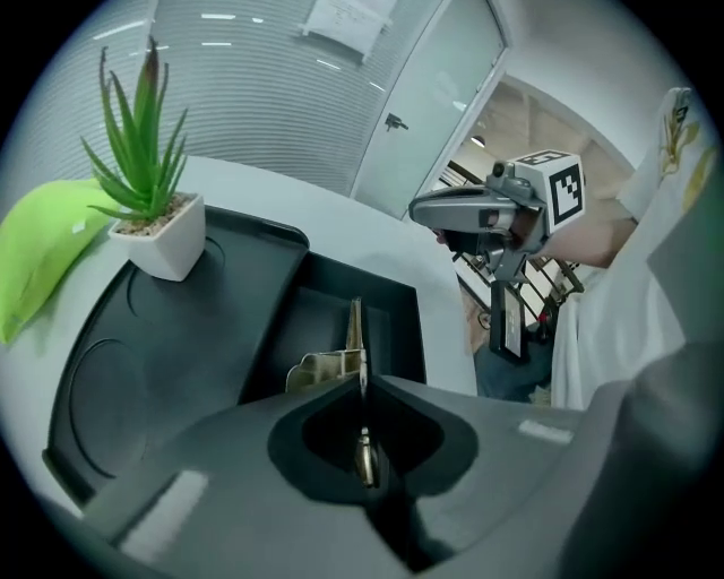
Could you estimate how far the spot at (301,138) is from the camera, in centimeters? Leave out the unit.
60
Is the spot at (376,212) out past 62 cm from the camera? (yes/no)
no
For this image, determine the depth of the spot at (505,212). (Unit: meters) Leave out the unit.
0.13
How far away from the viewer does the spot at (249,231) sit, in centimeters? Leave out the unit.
13
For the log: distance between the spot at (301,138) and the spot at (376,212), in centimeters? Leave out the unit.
64
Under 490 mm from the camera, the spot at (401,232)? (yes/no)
yes
